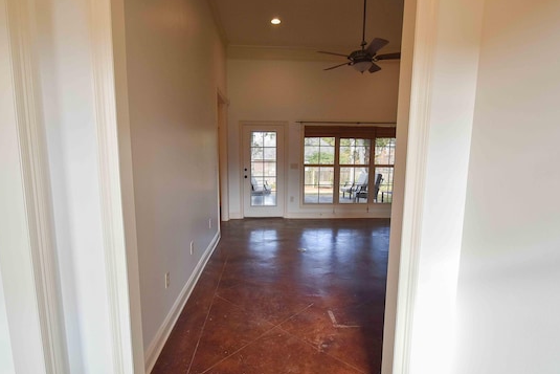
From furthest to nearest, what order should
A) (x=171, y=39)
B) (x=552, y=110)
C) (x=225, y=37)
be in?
(x=225, y=37), (x=171, y=39), (x=552, y=110)

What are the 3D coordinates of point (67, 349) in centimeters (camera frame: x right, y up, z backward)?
(-86, -66, -108)

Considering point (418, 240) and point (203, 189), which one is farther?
point (203, 189)

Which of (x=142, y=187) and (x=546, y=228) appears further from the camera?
(x=142, y=187)

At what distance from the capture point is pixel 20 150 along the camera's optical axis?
35.6 inches

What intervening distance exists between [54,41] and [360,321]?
8.17ft

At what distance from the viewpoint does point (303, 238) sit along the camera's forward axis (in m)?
4.41

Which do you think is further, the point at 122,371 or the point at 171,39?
the point at 171,39

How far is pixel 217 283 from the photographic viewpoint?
279 cm

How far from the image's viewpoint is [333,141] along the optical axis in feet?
18.7

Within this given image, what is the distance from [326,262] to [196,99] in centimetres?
244

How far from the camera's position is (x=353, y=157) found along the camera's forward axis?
5808mm

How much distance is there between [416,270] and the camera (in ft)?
3.73

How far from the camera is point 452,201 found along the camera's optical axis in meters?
1.10

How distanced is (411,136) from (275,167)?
4.63 meters

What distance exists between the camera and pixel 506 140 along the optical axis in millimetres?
928

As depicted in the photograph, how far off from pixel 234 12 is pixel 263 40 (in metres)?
1.10

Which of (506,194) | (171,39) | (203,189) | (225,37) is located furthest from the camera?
(225,37)

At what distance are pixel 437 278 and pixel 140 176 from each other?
5.14 feet

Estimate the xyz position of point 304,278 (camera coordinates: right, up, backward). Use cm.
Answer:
(25, -98, -295)

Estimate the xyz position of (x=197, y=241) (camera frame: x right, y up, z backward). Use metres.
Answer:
(-0.90, -0.59, -2.90)

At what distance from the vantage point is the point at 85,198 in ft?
3.37

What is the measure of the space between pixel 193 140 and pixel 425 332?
7.92 feet
